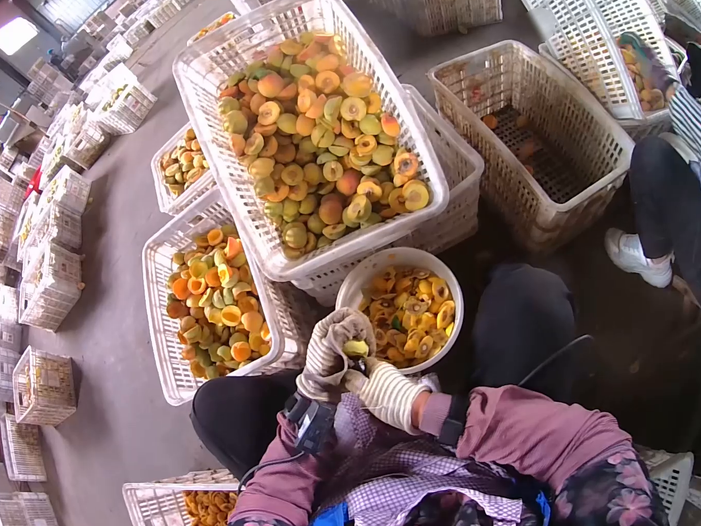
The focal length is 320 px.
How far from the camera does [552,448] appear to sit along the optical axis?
0.235 metres

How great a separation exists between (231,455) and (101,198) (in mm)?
2086

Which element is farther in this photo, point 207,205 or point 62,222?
point 62,222

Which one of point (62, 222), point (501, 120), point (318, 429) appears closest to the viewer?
point (318, 429)

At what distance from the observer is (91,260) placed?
4.549 ft

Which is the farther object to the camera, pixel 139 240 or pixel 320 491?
pixel 139 240

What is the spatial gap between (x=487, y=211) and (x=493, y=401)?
0.716 metres

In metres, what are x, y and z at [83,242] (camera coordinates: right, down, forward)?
(-1.739, -0.142, 1.526)

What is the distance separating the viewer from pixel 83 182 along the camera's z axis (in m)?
1.754

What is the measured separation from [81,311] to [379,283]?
171.1cm

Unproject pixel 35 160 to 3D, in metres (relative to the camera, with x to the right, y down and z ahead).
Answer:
(-4.960, -1.717, 2.918)

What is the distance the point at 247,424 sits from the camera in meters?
0.421

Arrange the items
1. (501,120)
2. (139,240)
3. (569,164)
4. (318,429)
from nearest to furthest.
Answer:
1. (318,429)
2. (569,164)
3. (501,120)
4. (139,240)

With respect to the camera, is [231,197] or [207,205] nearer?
[231,197]

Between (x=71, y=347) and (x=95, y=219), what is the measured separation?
0.847 m

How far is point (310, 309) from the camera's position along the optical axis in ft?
2.908

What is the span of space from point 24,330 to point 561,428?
3.373 meters

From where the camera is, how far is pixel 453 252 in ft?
3.879

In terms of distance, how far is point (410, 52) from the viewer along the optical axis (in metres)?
1.271

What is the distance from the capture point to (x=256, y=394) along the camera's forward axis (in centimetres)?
46.6

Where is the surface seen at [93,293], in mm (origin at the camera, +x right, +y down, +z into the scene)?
(-1387, 168, 1295)

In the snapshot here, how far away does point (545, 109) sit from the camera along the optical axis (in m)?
0.748

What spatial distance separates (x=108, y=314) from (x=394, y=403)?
145.6cm
